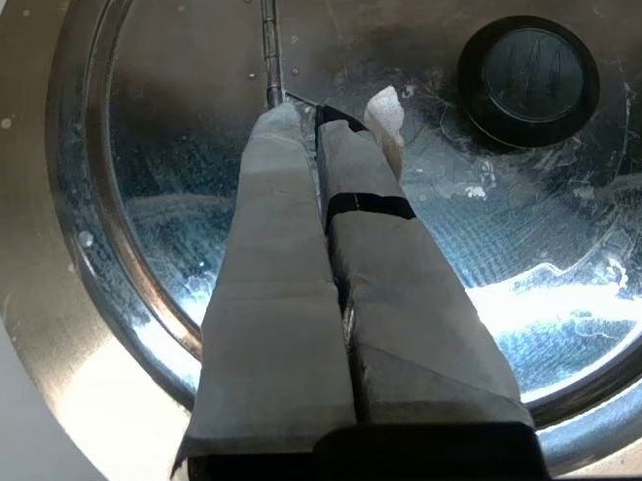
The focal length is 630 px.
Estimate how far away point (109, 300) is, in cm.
20.0
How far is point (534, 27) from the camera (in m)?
0.190
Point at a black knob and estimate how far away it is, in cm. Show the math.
Location: (529, 82)
Endpoints: (457, 82), (599, 82)
Apparent span = 599 − 457 = 142 px
True span ≈ 4.1 cm
Distance from the camera = focal length × true span ÷ apparent span = 630 × 4.1 ÷ 142 = 18.2 cm
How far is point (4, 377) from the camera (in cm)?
19.9
